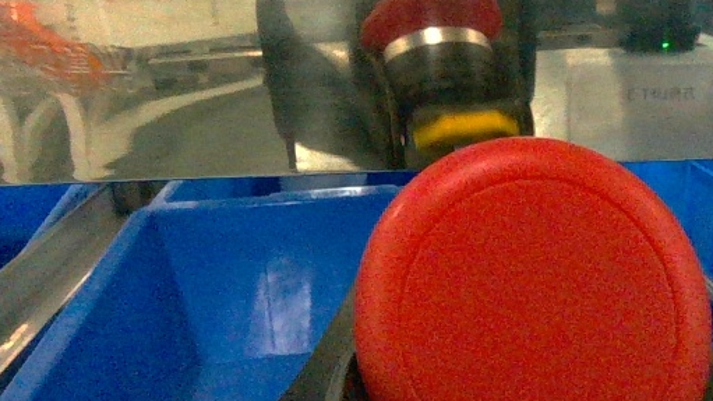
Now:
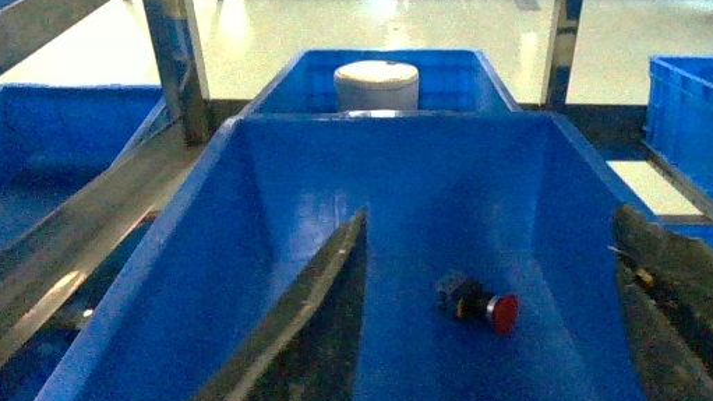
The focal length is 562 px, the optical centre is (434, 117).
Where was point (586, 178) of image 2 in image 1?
hidden
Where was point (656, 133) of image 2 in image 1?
hidden
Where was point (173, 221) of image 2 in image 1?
[41, 376]
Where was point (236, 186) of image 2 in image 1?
[145, 293]
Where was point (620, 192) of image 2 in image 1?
hidden
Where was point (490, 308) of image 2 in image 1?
out of view
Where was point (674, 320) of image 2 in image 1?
on the gripper
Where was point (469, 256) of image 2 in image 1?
hidden
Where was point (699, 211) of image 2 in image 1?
hidden
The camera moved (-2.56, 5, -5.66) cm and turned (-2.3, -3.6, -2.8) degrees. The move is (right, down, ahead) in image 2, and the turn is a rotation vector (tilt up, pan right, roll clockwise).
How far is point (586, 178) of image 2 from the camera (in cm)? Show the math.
Match in image 1: hidden, so can't triangulate
Depth ≈ 50.0 cm
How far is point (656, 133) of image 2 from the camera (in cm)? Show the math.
Match in image 1: hidden, so can't triangulate
Depth ≈ 103.3 cm
